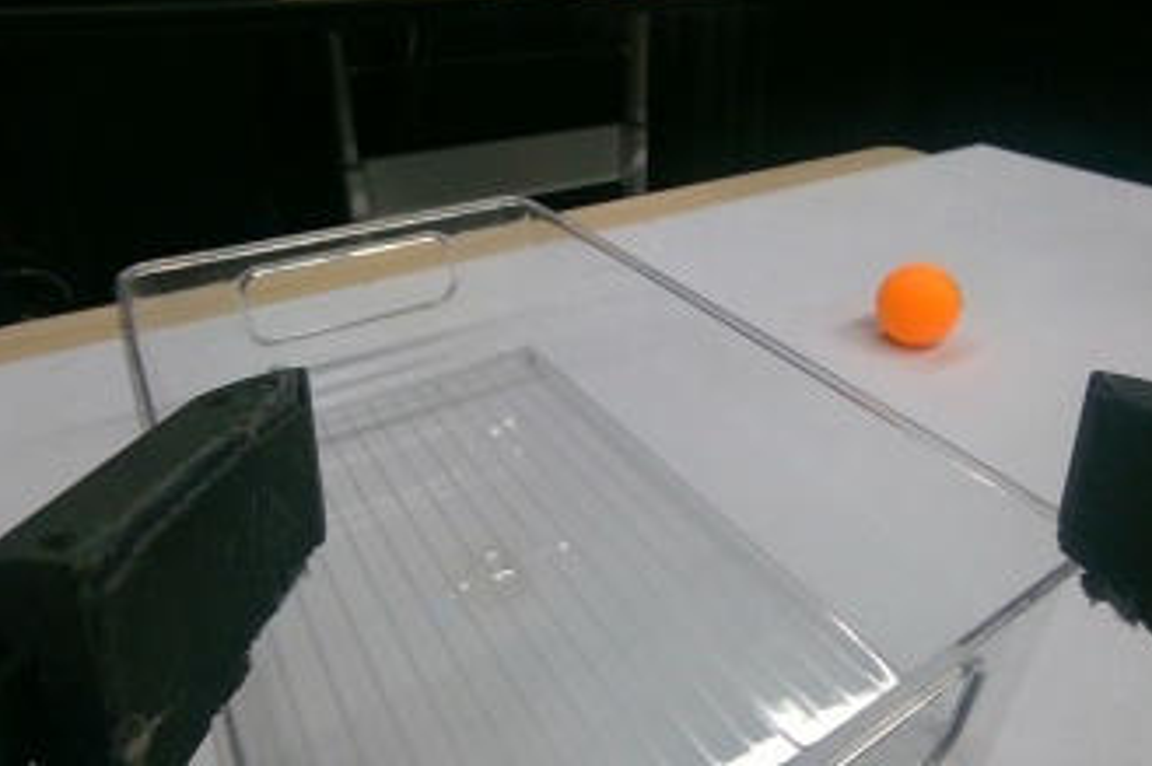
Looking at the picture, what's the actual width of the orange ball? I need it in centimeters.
3.9
